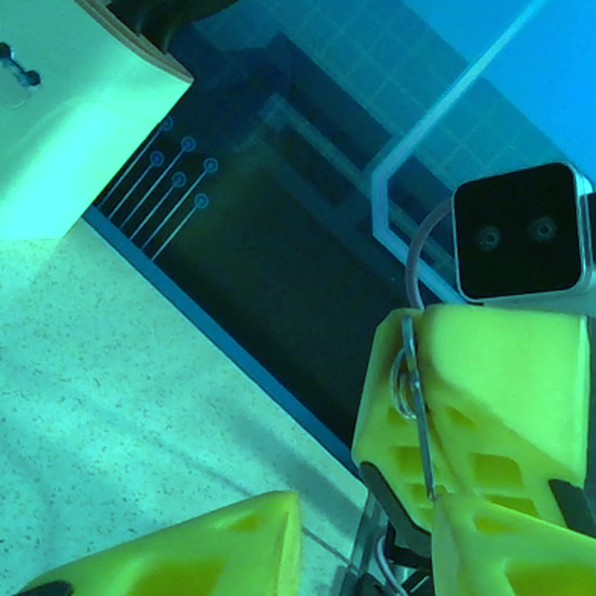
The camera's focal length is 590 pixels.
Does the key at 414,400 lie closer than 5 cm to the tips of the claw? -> yep
